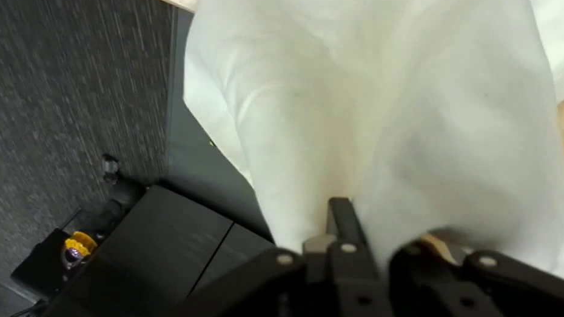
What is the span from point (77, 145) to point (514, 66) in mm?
2822

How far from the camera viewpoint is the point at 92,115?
2.43 meters

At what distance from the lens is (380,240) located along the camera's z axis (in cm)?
13.7

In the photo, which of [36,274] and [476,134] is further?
[36,274]

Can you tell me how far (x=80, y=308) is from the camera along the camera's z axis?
1.97 metres

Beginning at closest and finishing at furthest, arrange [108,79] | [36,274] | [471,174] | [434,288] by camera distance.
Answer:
[434,288] < [471,174] < [108,79] < [36,274]

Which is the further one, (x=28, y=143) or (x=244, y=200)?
(x=28, y=143)

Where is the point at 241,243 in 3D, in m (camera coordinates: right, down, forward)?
(-0.224, 0.469, 2.410)

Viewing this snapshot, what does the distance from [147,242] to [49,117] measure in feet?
3.29

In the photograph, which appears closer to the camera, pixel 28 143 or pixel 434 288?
pixel 434 288

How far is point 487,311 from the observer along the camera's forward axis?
9.2 cm

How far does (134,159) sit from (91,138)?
290 millimetres

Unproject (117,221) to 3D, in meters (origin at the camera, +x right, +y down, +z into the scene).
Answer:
(-0.911, 0.351, 2.443)

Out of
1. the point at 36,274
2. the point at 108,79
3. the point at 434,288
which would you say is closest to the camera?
the point at 434,288

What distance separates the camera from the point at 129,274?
2.12m

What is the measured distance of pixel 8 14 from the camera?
86.09 inches

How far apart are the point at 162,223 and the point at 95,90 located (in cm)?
77.1

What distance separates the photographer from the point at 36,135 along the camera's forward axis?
9.072ft

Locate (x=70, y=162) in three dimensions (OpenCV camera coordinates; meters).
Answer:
(-1.350, 0.028, 2.817)

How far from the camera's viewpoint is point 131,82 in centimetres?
215.2

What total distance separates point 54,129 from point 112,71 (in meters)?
0.77

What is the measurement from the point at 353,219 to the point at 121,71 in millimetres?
2182

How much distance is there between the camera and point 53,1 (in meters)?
2.02
